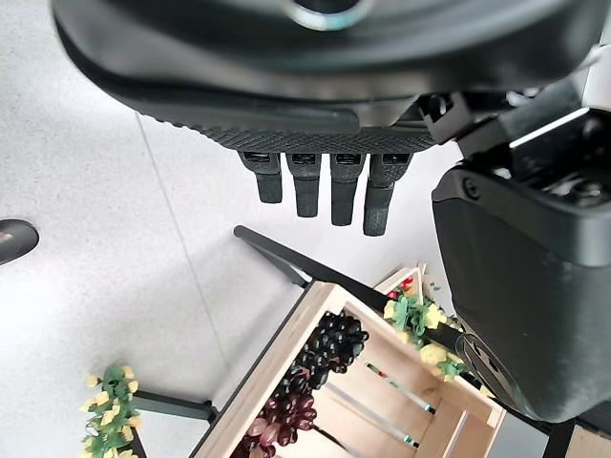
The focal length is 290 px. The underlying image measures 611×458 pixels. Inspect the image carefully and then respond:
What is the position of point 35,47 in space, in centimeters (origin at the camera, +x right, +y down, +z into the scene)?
(-41.2, -27.8, 40.8)

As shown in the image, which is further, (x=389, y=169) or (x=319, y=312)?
(x=319, y=312)

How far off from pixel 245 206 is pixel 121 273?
0.29m

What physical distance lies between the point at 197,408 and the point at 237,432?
0.45 metres

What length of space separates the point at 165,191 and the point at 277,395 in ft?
1.42

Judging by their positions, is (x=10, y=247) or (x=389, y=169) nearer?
(x=389, y=169)

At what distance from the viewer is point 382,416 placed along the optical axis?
0.52 metres

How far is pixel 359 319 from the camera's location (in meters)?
0.46

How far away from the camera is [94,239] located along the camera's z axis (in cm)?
52.0

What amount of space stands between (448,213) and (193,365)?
803 millimetres

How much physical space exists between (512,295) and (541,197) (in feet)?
0.07

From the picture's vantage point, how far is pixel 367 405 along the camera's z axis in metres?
0.51

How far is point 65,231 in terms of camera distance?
491 mm

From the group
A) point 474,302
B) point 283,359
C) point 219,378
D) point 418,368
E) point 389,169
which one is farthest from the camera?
point 219,378

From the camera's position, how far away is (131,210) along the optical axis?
54.6 cm

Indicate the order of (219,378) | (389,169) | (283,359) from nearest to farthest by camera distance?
(389,169), (283,359), (219,378)

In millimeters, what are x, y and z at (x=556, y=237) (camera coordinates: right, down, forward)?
(39, -1, 49)

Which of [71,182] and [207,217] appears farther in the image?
[207,217]

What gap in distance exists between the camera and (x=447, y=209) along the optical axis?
7.1cm

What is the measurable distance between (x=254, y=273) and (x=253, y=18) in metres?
0.76

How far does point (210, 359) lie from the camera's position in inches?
29.52

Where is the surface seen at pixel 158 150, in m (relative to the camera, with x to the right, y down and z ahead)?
(-0.306, -0.170, 0.548)

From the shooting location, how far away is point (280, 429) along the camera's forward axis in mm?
398
